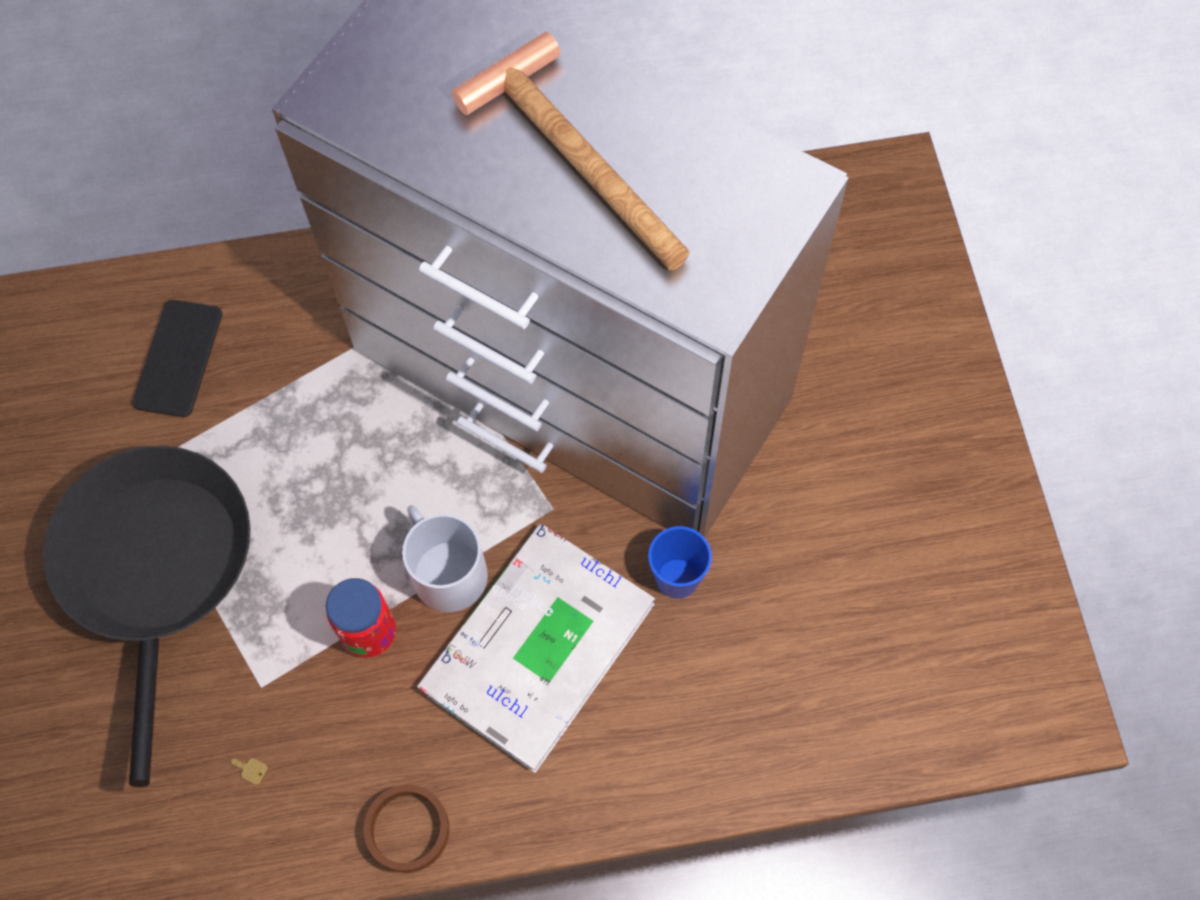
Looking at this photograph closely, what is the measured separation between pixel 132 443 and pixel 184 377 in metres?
0.103

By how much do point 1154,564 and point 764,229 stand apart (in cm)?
140.3

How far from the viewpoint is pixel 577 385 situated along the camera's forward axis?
60.17 inches

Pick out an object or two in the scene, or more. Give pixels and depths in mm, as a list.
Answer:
- jar [360,617]: 1600 mm
- key [252,770]: 1643 mm

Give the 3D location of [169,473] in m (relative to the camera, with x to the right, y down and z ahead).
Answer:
(-0.519, 0.028, 1.775)

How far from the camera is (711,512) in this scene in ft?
5.537

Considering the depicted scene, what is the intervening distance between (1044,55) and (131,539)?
200.7cm

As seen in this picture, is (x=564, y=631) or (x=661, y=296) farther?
(x=564, y=631)

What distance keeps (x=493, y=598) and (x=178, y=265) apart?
0.623m

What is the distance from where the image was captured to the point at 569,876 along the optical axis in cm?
226.8

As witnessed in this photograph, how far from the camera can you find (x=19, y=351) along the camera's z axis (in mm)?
1856

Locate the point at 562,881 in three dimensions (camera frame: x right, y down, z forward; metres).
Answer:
(-0.058, 0.664, 2.265)

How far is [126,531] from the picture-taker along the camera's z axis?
1755mm

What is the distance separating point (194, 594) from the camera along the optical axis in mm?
1723

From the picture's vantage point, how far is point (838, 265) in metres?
1.891

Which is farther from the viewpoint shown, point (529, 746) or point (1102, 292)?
point (1102, 292)

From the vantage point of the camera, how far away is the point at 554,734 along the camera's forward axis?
5.364 ft

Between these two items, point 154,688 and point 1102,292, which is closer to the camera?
point 154,688
